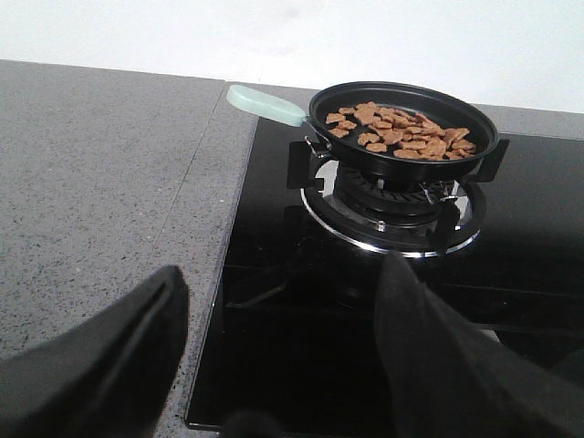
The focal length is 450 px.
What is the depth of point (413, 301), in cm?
10.1
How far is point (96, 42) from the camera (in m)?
0.640
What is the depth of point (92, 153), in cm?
47.7
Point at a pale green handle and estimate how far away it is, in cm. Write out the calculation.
Location: (256, 102)
Edges: (227, 93), (305, 119)
Apparent size = sqrt((305 - 227)^2 + (119 - 93)^2) = 82 px
True size ≈ 6.4 cm
Distance from the camera = focal length * true size / apparent size = 450 * 6.4 / 82 = 35.1 cm
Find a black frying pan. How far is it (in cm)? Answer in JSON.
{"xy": [449, 111], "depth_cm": 44.7}
